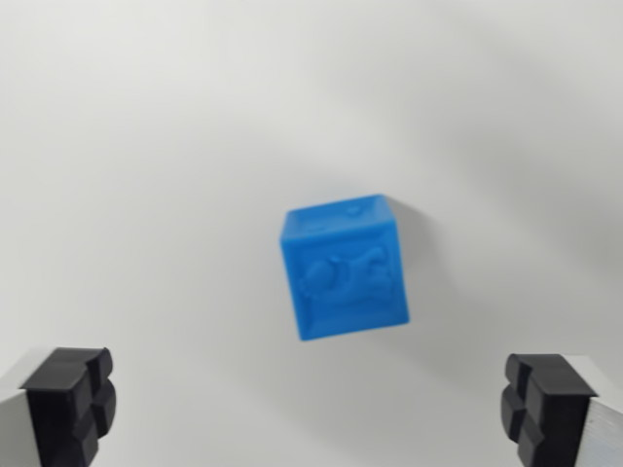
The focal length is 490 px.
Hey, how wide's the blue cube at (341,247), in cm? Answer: 5.2
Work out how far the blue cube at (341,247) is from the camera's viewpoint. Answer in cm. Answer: 22.6
